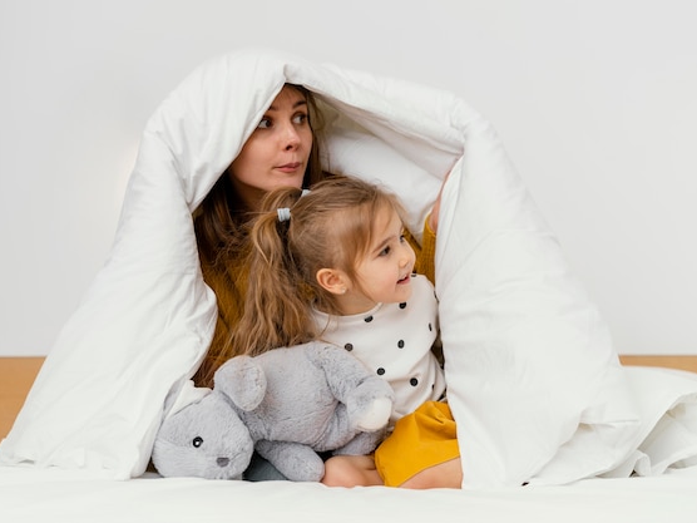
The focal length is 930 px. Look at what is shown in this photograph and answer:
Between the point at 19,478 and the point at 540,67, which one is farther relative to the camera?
the point at 540,67

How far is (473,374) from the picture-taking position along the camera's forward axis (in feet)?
3.92

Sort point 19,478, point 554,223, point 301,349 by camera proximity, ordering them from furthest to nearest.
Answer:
point 554,223 → point 301,349 → point 19,478

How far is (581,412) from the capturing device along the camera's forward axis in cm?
103

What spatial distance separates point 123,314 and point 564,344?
0.57 metres

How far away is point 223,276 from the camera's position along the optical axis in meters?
1.48

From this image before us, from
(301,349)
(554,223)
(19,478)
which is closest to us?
(19,478)

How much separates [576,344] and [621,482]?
0.60ft

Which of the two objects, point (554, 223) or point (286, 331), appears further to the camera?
point (554, 223)

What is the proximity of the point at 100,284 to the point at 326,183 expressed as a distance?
0.34 metres

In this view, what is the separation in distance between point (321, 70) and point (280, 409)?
55 centimetres

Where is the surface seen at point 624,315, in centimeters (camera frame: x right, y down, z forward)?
(58, 11, 195)

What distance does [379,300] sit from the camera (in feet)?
4.08

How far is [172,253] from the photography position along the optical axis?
1296 millimetres

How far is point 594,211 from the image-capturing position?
6.45 feet

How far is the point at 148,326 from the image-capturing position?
4.01 feet

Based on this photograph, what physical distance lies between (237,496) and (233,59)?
73 cm

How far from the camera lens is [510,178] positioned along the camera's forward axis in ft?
4.27

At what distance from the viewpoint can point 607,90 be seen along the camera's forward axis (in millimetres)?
1969

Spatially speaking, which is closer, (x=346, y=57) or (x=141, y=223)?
(x=141, y=223)

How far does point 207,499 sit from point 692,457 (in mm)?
589

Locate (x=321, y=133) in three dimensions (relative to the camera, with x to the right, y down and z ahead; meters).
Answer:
(-0.05, -0.22, 1.58)

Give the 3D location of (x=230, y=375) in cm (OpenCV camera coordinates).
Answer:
(-14, 14, 110)
